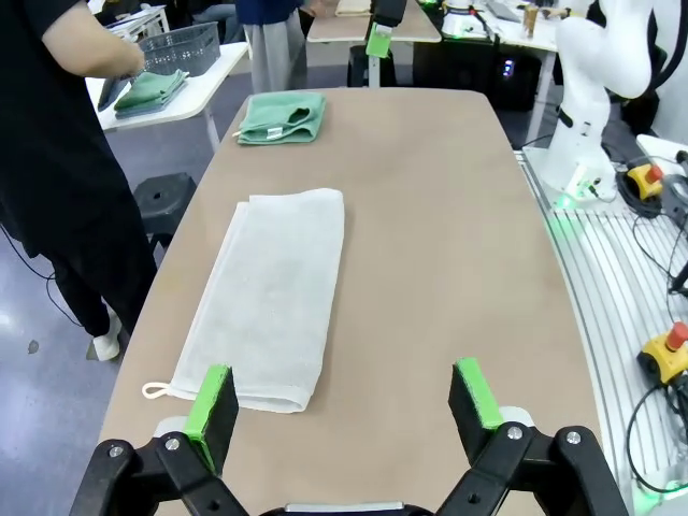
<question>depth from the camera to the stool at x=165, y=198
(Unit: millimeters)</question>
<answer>1422 millimeters</answer>
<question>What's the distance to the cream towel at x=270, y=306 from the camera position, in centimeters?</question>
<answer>49.7 centimeters</answer>
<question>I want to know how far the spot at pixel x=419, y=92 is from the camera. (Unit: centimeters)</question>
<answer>87.3 centimeters</answer>
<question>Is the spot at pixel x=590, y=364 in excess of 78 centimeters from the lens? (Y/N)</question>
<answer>N</answer>
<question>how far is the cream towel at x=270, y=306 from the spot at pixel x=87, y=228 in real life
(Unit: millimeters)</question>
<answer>492 millimeters</answer>
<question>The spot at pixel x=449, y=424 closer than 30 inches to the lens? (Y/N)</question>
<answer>Y</answer>
